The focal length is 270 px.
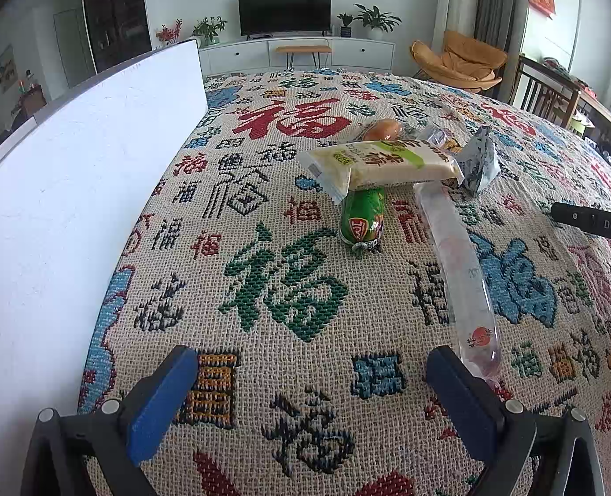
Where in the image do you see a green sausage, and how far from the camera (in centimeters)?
(362,221), 13.0 centimeters

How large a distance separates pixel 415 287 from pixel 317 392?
71 millimetres

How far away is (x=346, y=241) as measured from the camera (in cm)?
13.7

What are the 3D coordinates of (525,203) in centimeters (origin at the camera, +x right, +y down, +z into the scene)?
(19.2, -4.4, 17.8)

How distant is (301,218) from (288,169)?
5.5 centimetres

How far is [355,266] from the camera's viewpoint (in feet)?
0.448

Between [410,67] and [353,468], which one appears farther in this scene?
[410,67]

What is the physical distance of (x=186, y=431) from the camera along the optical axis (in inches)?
3.31

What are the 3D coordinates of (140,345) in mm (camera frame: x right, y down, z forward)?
(-81, 46, 109)

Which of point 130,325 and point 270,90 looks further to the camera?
point 270,90

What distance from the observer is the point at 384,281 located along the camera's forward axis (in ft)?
0.428

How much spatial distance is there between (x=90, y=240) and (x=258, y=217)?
0.102 m

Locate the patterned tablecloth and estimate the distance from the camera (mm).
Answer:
[289,284], 132 mm

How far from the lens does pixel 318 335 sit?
0.114 metres

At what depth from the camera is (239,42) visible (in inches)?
77.60

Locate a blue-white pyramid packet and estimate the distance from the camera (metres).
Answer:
(481, 161), 0.167 metres

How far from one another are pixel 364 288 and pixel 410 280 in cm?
2.6

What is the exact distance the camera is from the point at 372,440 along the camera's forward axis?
3.27 inches

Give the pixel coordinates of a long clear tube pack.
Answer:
(461, 271)

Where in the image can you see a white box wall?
(65, 196)

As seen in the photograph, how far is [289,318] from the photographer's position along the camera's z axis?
11.9 centimetres
